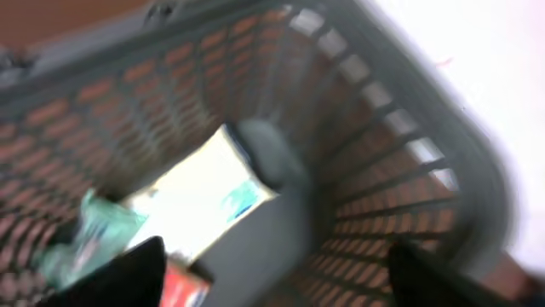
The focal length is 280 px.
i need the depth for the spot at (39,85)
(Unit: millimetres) 182 mm
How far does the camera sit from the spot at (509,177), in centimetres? 22.4 cm
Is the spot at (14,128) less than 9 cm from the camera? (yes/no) No
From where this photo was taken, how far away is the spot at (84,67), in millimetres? 193 mm
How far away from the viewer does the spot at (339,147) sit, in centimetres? 36.3 cm
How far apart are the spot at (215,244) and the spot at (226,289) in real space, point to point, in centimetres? 6.1 cm
